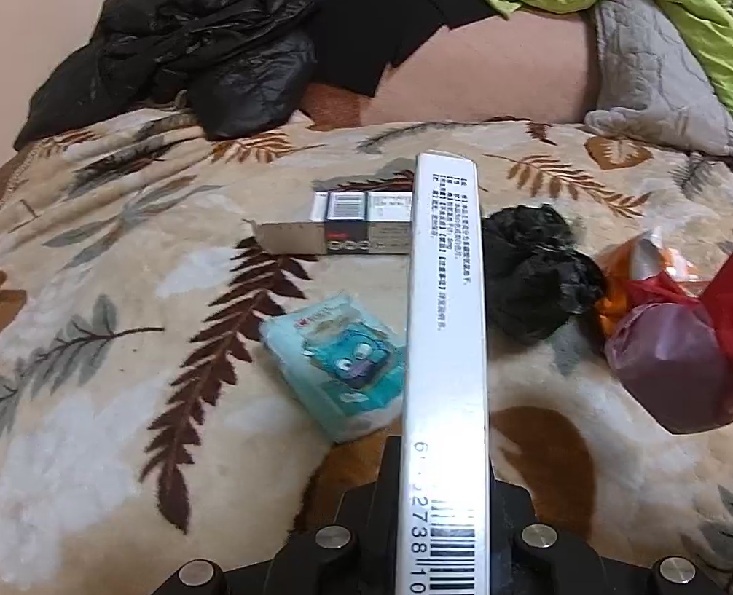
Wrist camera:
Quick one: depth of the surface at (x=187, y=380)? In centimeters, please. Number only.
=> 21.7
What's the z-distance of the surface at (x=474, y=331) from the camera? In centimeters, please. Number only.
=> 7.7
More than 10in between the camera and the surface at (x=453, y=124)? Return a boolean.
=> true
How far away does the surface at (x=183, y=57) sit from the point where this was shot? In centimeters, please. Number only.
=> 49.9
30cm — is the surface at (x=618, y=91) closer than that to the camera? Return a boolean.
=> false
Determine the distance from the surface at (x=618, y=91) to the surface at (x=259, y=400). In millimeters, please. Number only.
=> 675
